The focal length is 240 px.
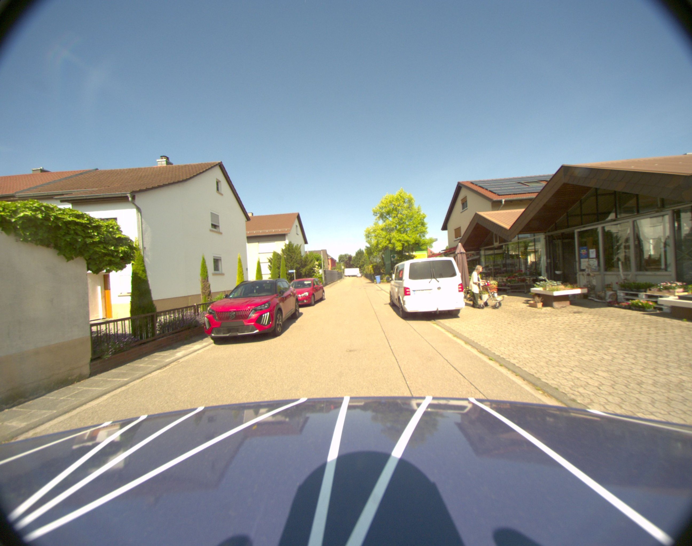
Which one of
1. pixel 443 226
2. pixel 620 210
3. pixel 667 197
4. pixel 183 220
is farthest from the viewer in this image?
pixel 443 226

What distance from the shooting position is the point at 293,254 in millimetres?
28710

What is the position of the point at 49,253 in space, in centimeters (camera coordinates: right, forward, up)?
(-444, 362, 32)

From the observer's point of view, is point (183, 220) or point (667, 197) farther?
point (183, 220)

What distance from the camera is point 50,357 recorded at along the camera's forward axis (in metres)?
3.66

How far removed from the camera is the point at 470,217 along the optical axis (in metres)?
22.4

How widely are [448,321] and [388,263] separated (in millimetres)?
35787

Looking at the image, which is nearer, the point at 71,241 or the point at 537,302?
the point at 71,241

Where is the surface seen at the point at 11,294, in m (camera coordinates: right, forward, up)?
(-4.55, 3.29, -0.26)

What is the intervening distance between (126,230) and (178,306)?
13.0 ft

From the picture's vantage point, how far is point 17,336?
3.31 m

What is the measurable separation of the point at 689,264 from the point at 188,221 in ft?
61.1

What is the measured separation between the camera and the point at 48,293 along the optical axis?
3.68 metres

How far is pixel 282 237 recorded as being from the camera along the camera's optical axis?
102 ft

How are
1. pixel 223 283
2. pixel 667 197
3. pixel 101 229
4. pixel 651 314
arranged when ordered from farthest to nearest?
pixel 223 283 > pixel 651 314 > pixel 667 197 > pixel 101 229

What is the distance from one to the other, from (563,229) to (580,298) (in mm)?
4892

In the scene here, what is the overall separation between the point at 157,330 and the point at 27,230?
11.0ft

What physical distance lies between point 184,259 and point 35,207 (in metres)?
8.31

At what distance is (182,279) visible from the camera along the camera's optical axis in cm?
1215

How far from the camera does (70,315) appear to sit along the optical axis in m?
3.94

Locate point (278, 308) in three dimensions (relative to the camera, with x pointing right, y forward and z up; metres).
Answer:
(-1.88, 6.61, -0.88)

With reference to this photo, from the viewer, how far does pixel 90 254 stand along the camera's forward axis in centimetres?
402
